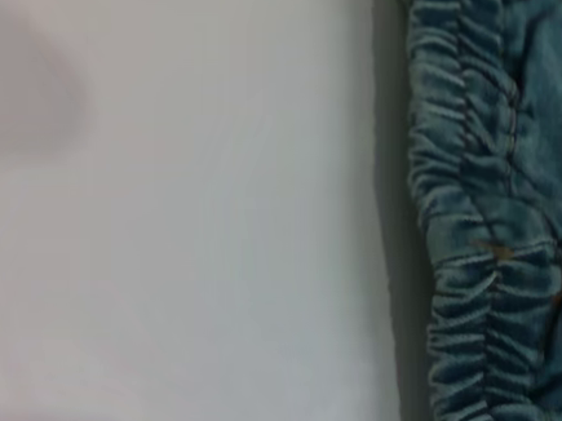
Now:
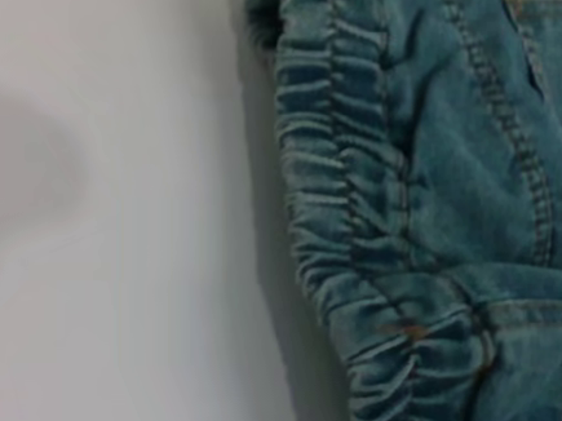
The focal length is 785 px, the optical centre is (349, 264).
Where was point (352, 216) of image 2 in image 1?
[466, 132]
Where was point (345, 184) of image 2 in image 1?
[464, 101]
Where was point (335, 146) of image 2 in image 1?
[458, 65]
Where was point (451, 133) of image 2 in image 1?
[555, 74]
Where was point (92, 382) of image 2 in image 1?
[239, 237]
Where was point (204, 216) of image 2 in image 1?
[337, 110]
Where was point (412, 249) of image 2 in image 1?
[513, 173]
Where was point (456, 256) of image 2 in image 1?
[550, 188]
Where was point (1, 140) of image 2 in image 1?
[180, 5]
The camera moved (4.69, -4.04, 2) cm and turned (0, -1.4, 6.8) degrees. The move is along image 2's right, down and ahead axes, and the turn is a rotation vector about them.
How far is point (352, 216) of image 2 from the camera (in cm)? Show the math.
Match in image 1: (466, 132)
Lens distortion: small
With the camera's turn undone = (466, 132) rotated by (0, 1.4, -6.8) degrees = (469, 117)
Shift in x = 469 - 352 = 117 px
Pixels from centre = 469 - 349 = 120 px
Depth = (focal length · move right - pixels from centre · move ahead) / shift = (785 · 4.69 - 120 · 2) / 117 = (3681.65 - 240) / 117 = 3441.65 / 117 = 29.4 cm
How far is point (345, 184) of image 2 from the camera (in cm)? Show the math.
Match in image 1: (464, 101)
Lens distortion: small
With the camera's turn undone = (464, 101) rotated by (0, 1.4, -6.8) degrees = (463, 87)
Shift in x = 463 - 345 = 118 px
Pixels from centre = 463 - 349 = 114 px
Depth = (focal length · move right - pixels from centre · move ahead) / shift = (785 · 4.69 - 114 · 2) / 118 = (3681.65 - 228) / 118 = 3453.65 / 118 = 29.3 cm
